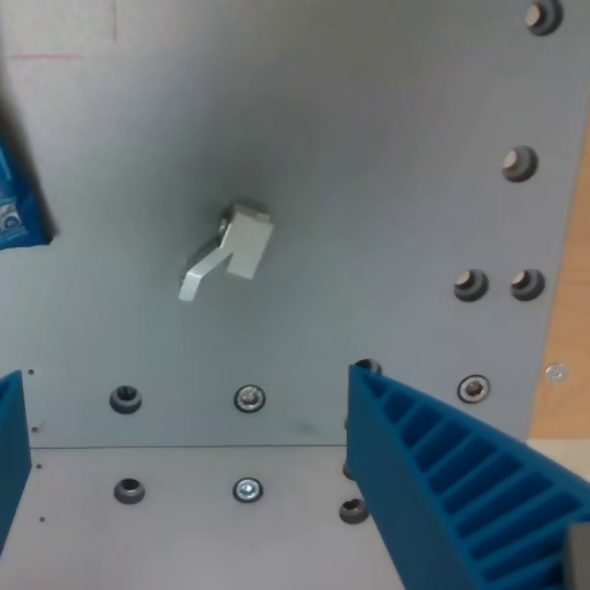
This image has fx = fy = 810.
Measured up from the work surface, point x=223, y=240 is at 0.021 meters.
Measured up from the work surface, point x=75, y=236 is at 0.000 meters.
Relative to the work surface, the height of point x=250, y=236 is 0.022 meters.
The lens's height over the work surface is 0.407 meters.
